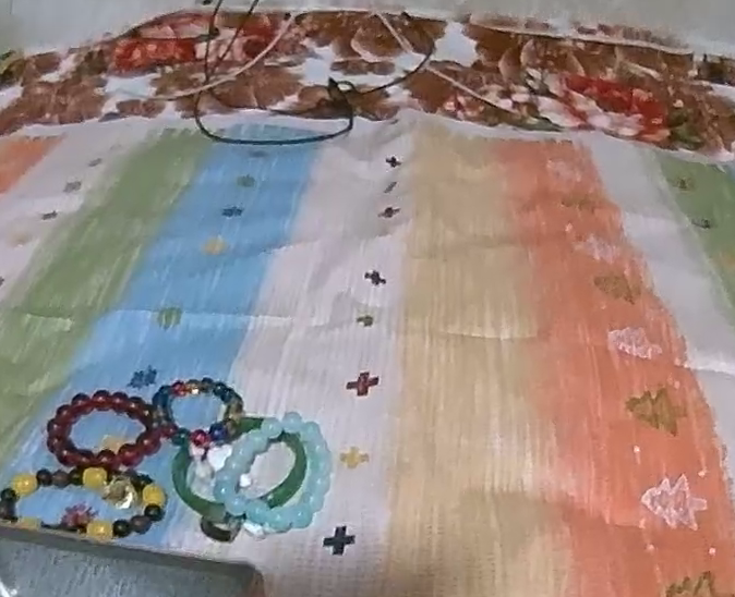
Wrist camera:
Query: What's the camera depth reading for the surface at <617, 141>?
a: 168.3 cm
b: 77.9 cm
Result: b
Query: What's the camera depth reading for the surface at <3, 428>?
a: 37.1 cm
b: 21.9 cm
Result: a
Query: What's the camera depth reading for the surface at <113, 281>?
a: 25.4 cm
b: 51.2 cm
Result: b
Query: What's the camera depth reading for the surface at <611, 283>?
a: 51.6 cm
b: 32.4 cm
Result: a
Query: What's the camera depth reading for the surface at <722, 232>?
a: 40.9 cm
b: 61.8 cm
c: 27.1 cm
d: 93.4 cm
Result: b
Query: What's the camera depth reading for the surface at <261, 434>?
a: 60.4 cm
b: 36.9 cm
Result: b
